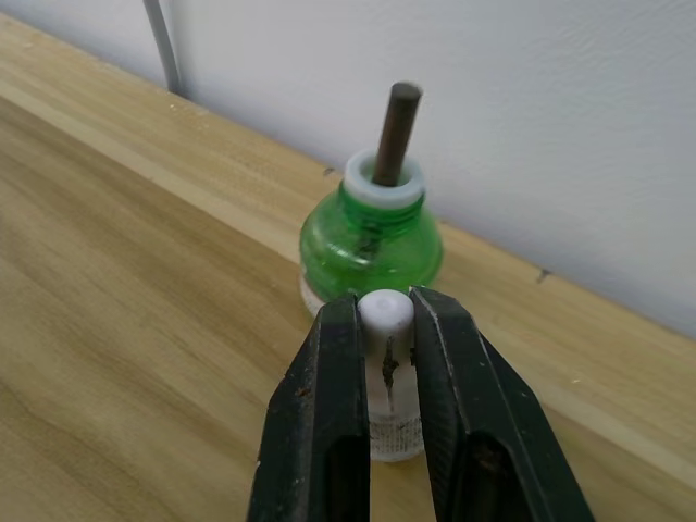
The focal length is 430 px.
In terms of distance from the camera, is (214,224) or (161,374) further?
(214,224)

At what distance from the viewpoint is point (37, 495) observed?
0.10 m

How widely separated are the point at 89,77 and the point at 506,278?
0.21 meters

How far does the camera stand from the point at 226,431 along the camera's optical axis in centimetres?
11.0

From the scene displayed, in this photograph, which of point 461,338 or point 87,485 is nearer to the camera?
point 461,338

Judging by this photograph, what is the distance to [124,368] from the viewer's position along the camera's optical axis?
0.12m

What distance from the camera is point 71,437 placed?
0.347 feet

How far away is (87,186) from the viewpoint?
159mm

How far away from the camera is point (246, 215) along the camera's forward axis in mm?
157

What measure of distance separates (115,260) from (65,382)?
4.2cm

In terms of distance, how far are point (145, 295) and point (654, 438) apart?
0.513ft

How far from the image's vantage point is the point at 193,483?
0.10 meters

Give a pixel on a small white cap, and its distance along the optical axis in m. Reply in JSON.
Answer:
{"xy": [386, 317], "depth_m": 0.087}

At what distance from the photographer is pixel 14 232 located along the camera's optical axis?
0.468 ft

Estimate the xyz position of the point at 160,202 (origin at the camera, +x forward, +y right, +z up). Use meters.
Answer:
(0.157, -0.070, 0.021)

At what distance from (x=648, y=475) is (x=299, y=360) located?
106 millimetres

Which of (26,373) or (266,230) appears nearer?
(26,373)

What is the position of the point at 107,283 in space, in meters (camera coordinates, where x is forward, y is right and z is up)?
(0.134, -0.077, -0.007)
